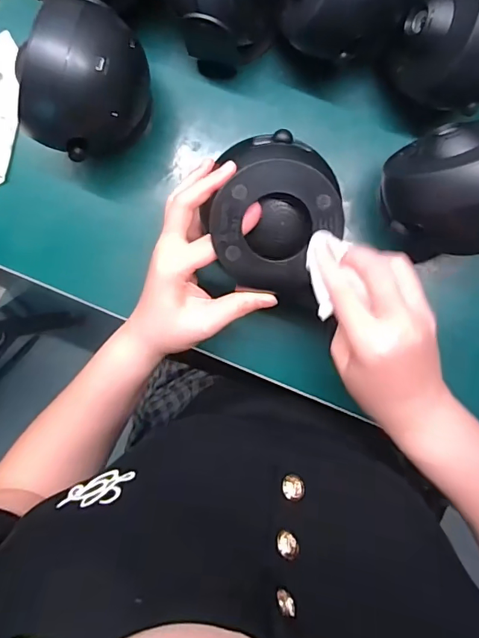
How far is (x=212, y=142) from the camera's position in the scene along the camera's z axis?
41.5 cm

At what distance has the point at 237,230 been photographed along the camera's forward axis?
0.311m

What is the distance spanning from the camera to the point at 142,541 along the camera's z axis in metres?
0.243

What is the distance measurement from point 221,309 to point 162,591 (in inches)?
6.70

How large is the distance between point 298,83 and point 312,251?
203 mm

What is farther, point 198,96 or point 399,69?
point 198,96

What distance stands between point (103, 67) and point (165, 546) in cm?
29.3

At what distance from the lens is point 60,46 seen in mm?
283

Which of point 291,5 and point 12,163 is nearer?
point 291,5

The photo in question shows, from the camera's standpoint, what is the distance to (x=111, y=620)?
0.215 metres

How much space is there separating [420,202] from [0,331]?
80.4cm

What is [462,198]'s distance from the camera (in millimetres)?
302

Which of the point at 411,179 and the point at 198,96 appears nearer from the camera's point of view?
the point at 411,179

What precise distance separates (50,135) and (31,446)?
24.8cm

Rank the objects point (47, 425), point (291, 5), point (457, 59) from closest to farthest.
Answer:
point (457, 59)
point (291, 5)
point (47, 425)

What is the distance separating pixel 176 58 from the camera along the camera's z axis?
408 millimetres

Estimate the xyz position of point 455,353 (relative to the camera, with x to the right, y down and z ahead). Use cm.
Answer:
(19.5, 2.5, 42.3)

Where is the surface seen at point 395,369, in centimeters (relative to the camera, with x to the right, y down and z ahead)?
(9.5, 2.7, 28.6)

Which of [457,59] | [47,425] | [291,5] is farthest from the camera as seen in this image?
[47,425]

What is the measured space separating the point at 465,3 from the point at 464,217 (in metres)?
0.151

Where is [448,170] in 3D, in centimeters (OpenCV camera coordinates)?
(14.5, -10.4, 29.9)

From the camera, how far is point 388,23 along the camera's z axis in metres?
0.315

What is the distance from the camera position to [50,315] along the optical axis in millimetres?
952
